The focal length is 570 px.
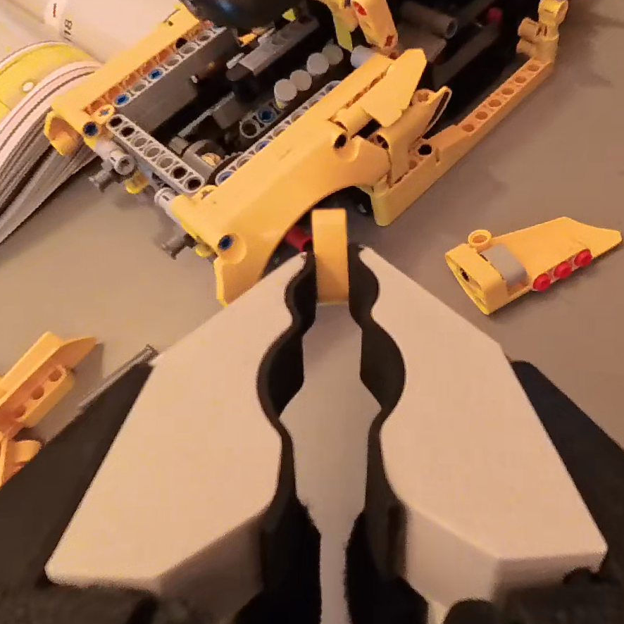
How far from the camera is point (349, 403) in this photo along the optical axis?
182mm

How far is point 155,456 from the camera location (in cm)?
7.9

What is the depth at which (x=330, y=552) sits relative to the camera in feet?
0.53

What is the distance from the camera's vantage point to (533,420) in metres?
0.08

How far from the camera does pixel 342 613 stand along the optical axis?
15.3cm

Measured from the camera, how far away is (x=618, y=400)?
162 millimetres

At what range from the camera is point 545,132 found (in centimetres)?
21.5

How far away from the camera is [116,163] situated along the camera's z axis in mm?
203
